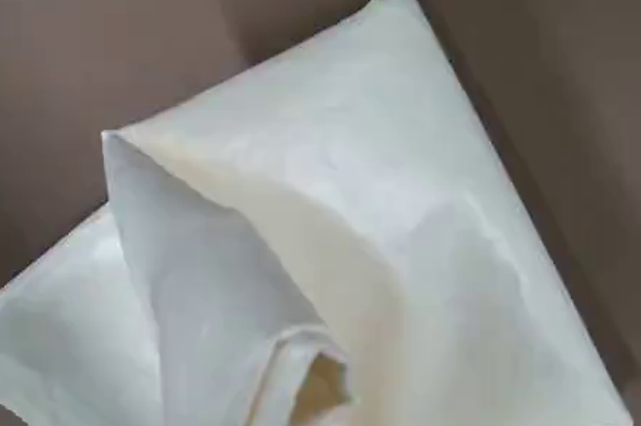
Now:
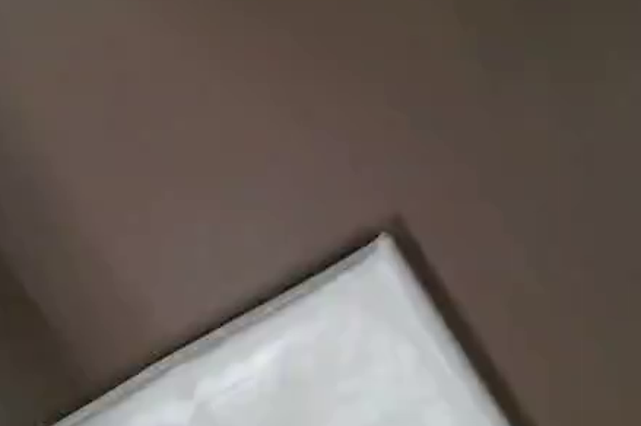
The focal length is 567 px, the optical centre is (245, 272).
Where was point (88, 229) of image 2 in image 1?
[14, 35]
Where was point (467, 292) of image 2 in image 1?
[481, 67]
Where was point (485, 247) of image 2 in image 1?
[503, 0]
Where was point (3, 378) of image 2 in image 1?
out of view
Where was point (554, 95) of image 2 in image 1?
out of view
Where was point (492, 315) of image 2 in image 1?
[511, 96]
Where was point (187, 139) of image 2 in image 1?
out of view
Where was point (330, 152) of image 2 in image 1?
out of view
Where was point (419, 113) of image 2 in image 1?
out of view
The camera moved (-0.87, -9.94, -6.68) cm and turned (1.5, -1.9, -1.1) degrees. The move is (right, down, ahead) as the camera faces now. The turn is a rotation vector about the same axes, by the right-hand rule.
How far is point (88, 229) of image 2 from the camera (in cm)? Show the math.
Same point in image 1: (14, 35)
Lens distortion: small
Corrected for the turn = (14, 35) rotated by (-1.5, 1.9, 1.1) degrees = (42, 51)
Shift in y = 51 - 229 = -178 px
Pixels from centre = 51 - 272 = -221 px
Depth = (focal length * move down - pixels from centre * move ahead) / shift = (567 * (-9.94) - (-221) * (-6.68)) / (-178) = (-5635.98 - 1476.28) / (-178) = -7112.26 / (-178) = 40.0 cm
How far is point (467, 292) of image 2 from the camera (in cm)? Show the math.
Same point in image 1: (481, 67)
Lens distortion: small
Corrected for the turn = (481, 67) rotated by (-1.5, 1.9, 1.1) degrees = (505, 86)
Shift in y = 86 - 292 = -206 px
Pixels from centre = 86 - 272 = -186 px
Depth = (focal length * move down - pixels from centre * move ahead) / shift = (567 * (-9.94) - (-186) * (-6.68)) / (-206) = (-5635.98 - 1242.48) / (-206) = -6878.46 / (-206) = 33.4 cm
